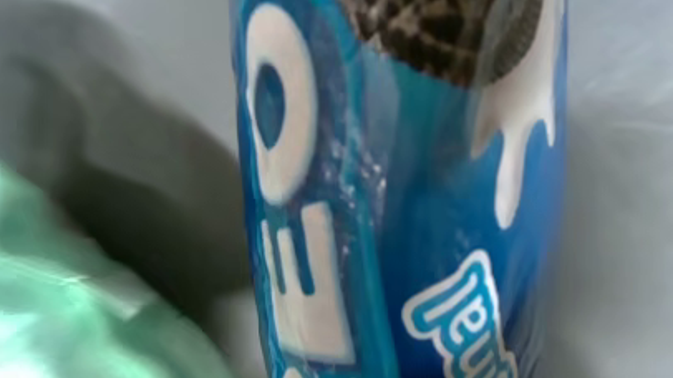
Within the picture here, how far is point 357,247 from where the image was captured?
0.177ft

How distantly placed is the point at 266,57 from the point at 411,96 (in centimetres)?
1.6

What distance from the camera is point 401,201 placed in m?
0.053

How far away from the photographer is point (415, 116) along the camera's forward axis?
0.052m

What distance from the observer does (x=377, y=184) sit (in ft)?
0.173

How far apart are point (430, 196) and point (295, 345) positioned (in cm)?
2.2

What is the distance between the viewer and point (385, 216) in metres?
0.053

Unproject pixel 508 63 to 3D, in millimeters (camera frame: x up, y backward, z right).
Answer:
(13, -56, 18)

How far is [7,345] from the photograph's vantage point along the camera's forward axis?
11.2 cm

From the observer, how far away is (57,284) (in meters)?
0.115

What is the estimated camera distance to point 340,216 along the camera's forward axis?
54mm

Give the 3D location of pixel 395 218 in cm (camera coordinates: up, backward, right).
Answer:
(-0.3, -5.3, 0.6)

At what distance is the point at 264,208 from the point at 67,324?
0.076 m

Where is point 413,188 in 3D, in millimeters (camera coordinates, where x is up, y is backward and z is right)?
(0, -53, 8)

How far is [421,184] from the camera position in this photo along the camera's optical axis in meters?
0.053
